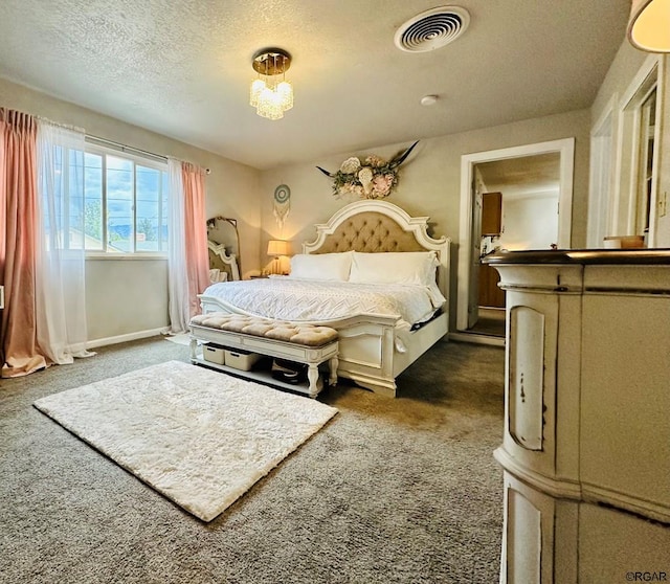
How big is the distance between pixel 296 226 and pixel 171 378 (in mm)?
3191

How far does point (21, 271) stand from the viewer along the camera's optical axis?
2.84m

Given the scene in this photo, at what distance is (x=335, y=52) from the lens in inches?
93.0

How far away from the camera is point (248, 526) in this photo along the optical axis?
47.2 inches

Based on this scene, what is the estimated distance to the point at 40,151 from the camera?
2936 millimetres

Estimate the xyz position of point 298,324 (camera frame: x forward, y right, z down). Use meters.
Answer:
(2.61, -0.29, 0.26)

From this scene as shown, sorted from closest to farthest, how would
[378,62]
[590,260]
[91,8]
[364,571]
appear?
[590,260]
[364,571]
[91,8]
[378,62]

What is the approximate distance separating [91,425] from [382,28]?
300 centimetres

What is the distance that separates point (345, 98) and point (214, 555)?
11.1ft

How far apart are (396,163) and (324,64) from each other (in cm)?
195

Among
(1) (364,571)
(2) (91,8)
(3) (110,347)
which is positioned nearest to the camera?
(1) (364,571)

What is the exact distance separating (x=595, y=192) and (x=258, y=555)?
393cm

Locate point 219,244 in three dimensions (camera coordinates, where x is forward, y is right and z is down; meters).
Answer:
(4.85, -1.72, -0.71)

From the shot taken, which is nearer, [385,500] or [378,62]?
[385,500]

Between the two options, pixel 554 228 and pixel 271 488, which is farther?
pixel 554 228

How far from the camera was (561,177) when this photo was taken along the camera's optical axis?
340 cm

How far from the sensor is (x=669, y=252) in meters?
0.51

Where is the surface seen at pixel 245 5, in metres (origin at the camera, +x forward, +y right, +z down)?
(1.92, -0.53, -1.68)

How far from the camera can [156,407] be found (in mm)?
2084

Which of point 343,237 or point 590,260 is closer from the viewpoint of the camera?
point 590,260

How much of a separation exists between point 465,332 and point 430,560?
326 centimetres

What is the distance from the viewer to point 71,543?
1117 millimetres

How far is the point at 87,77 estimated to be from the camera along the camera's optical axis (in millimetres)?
2740
